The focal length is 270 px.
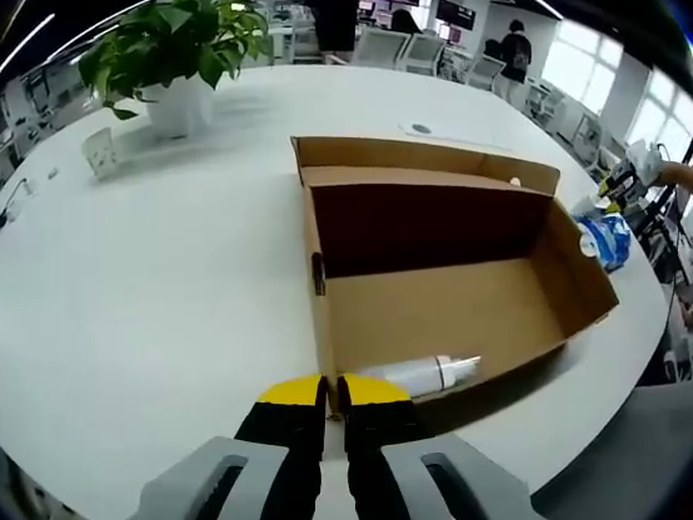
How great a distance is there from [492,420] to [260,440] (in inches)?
8.37

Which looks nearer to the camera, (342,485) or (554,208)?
(342,485)

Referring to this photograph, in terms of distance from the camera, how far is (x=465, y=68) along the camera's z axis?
2.210 m

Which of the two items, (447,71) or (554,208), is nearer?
(554,208)

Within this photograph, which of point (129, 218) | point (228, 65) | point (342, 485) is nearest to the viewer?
point (342, 485)

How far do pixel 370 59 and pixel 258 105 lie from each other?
1.697 m

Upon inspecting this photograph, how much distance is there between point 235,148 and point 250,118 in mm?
126

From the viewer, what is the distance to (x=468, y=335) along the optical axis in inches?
8.73

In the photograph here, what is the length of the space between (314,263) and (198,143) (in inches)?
15.58

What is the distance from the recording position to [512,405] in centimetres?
18.3

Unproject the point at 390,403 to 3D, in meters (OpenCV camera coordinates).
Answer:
(0.016, 0.051, 0.084)

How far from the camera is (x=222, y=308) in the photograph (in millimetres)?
216

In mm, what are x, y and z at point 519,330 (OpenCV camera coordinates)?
(184, 74, 228)

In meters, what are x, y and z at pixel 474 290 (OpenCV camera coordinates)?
(0.134, 0.032, 0.253)

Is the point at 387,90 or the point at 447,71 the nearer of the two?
the point at 387,90

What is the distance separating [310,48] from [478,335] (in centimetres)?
310.3

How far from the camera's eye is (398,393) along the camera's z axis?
0.090 m

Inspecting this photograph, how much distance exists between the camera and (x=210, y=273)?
0.235m

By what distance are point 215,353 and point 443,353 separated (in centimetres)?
19.4

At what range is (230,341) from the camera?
200 millimetres

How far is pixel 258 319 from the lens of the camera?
21.5 centimetres

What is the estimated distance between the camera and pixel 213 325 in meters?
0.205

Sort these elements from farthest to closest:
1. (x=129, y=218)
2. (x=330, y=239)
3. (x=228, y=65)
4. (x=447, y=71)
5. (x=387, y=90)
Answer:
(x=447, y=71) > (x=387, y=90) > (x=228, y=65) > (x=129, y=218) > (x=330, y=239)
